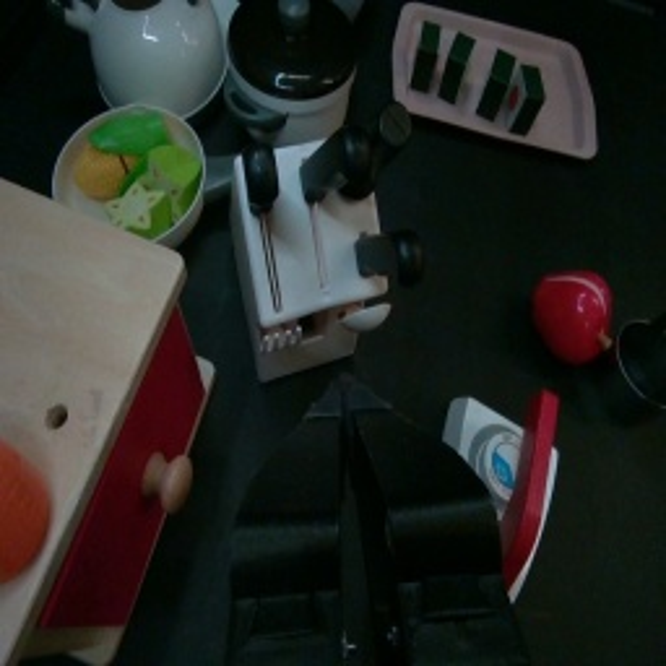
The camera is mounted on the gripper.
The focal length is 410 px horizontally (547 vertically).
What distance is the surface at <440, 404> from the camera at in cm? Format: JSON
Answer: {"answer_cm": 34.0}
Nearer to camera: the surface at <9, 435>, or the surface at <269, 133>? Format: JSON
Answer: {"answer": "surface at <9, 435>"}
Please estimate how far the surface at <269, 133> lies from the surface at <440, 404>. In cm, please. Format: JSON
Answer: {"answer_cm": 24.3}
